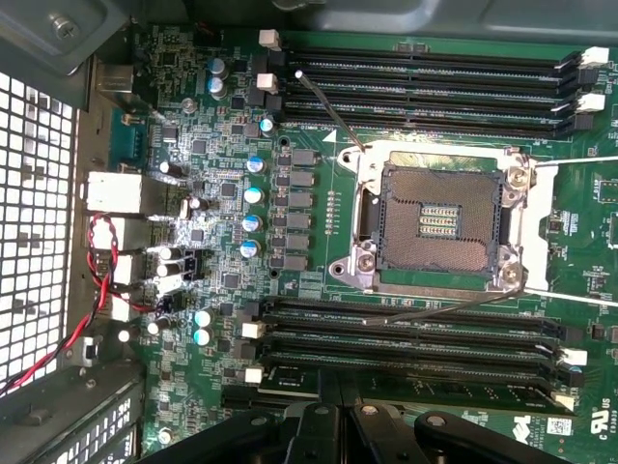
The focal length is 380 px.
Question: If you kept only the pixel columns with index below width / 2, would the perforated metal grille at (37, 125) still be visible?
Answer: yes

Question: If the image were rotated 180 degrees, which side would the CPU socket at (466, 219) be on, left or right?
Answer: left

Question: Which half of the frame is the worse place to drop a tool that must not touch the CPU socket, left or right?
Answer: right

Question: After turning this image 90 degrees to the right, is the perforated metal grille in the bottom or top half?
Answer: top

